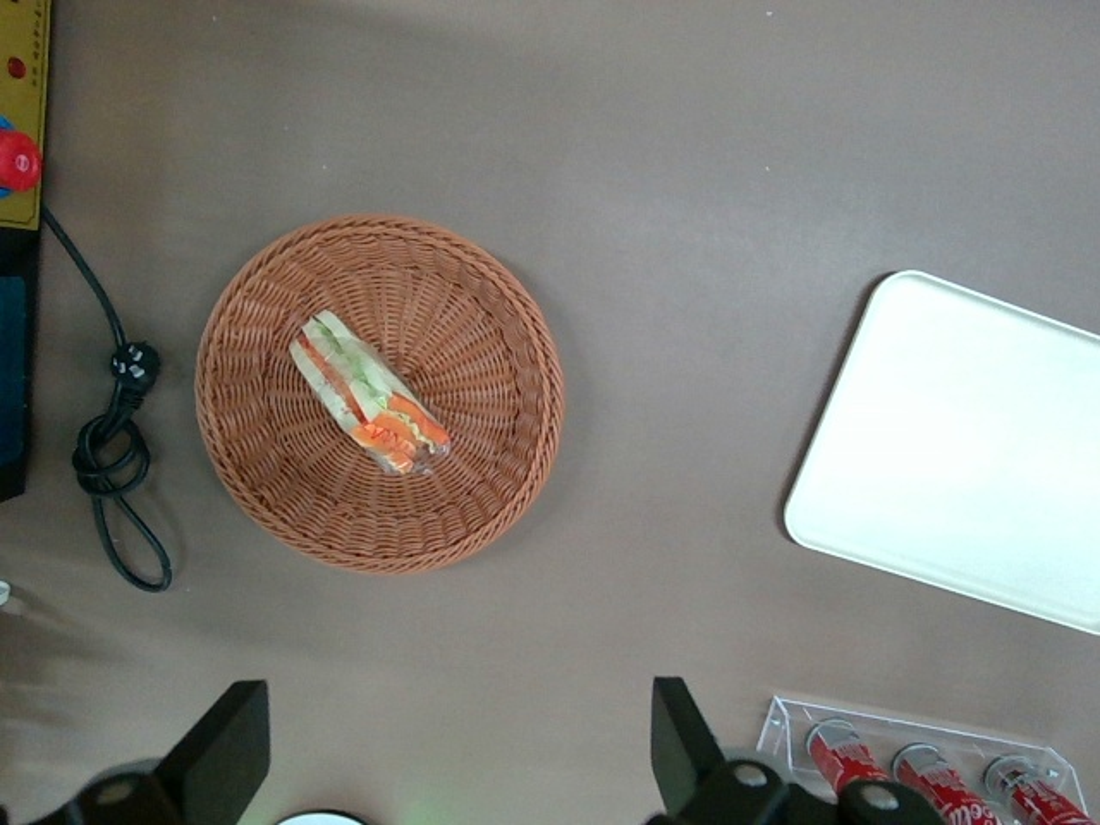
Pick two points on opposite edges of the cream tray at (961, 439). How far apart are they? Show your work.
Real size ≈ 26.8 cm
Edge pixels: (935, 587), (1020, 307)
Size in the image = √((1020 - 935)² + (587 - 307)²) = 293 px
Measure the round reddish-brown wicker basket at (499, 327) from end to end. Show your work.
Real size ≈ 28.8 cm
Edge pixels: (196, 394), (562, 394)
Size in the image = 562 - 196 = 366 px
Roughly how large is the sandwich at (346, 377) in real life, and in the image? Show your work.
Real size ≈ 14.5 cm
Edge pixels: (301, 329), (420, 457)
Size in the image = √((420 - 301)² + (457 - 329)²) = 175 px
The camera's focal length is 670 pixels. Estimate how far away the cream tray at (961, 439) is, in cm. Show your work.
Depth = focal length · real size / size in the image = 670 · 26.8 / 293 = 61.3 cm
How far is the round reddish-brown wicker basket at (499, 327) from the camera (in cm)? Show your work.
Depth = focal length · real size / size in the image = 670 · 28.8 / 366 = 52.7 cm
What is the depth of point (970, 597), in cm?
63.7
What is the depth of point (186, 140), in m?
0.541
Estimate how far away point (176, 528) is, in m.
0.592
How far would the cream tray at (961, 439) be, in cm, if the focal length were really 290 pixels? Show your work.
Depth = focal length · real size / size in the image = 290 · 26.8 / 293 = 26.5 cm
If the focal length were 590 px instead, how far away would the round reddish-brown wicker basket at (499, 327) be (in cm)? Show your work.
Depth = focal length · real size / size in the image = 590 · 28.8 / 366 = 46.4 cm
